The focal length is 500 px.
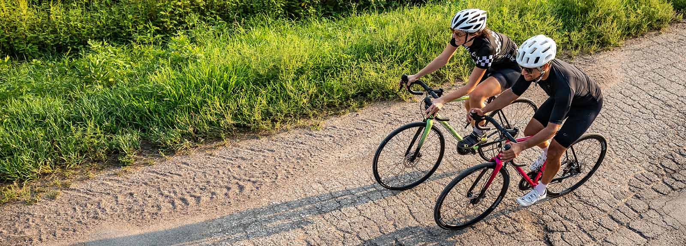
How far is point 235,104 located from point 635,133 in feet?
16.9

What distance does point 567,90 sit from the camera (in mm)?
4281

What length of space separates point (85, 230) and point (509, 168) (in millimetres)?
4717

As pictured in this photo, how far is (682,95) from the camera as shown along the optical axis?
7.11 meters

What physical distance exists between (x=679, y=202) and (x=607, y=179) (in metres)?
0.70

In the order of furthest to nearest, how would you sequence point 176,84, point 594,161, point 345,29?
1. point 345,29
2. point 176,84
3. point 594,161

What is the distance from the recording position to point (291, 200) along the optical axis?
539 centimetres

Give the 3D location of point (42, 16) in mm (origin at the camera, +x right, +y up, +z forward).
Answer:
(-5247, 1869, 8742)

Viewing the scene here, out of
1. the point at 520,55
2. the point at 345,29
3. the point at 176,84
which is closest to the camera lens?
the point at 520,55

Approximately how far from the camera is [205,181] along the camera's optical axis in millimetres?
5684

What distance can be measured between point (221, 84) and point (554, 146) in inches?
166

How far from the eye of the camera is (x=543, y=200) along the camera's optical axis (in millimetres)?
5367

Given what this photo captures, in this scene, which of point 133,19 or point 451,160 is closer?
point 451,160

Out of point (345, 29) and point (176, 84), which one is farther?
point (345, 29)

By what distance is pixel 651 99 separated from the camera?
7062mm

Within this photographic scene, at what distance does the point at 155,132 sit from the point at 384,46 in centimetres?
364

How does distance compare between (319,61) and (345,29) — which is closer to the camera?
(319,61)

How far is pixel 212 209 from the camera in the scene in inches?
208

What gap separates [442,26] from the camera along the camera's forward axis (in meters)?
8.27

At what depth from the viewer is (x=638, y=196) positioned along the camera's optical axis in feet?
17.4

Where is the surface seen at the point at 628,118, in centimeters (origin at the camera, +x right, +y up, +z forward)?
(380, 6, 667)

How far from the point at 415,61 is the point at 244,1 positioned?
11.8 ft

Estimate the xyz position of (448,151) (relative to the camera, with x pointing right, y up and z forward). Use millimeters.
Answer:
(1297, -350, 6141)
